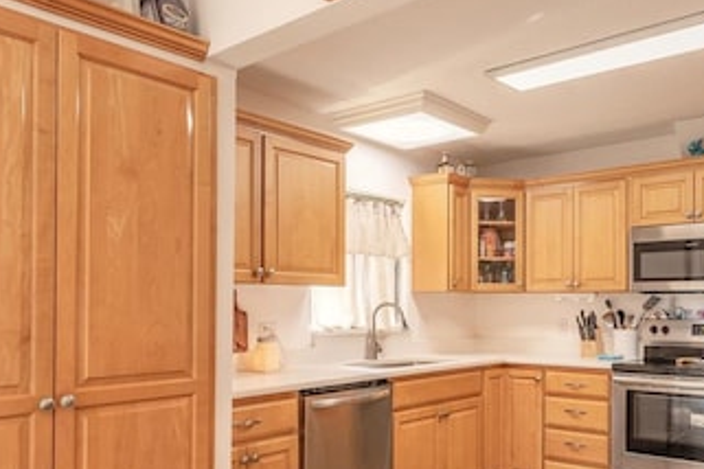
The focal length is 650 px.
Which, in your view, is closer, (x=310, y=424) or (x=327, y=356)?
(x=310, y=424)

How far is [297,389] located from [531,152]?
2927 mm

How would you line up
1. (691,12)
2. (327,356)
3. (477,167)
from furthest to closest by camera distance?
1. (477,167)
2. (327,356)
3. (691,12)

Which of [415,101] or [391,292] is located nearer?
[415,101]

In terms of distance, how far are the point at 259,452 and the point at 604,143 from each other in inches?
131

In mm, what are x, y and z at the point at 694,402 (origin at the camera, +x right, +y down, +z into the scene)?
(1948, 950, 3419)

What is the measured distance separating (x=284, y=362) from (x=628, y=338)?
2301 mm

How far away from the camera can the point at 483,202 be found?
188 inches

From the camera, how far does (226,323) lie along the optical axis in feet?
7.42

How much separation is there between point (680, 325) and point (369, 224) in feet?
7.19

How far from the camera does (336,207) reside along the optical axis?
11.9 ft

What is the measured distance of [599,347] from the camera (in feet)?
14.5

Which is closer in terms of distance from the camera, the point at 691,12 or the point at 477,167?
the point at 691,12

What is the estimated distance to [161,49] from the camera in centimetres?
217

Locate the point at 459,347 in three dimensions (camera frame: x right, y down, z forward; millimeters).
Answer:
(862, 899, 5003)

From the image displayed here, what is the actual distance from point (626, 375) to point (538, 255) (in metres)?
1.17

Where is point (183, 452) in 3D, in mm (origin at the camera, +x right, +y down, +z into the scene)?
(-523, 690, 2045)

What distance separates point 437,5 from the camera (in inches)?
103

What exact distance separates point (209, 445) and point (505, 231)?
3216mm

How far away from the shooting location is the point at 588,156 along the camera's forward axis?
15.6 feet

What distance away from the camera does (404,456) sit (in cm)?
350

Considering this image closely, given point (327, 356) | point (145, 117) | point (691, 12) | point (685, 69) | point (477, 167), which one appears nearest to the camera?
point (145, 117)

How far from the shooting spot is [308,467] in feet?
9.74
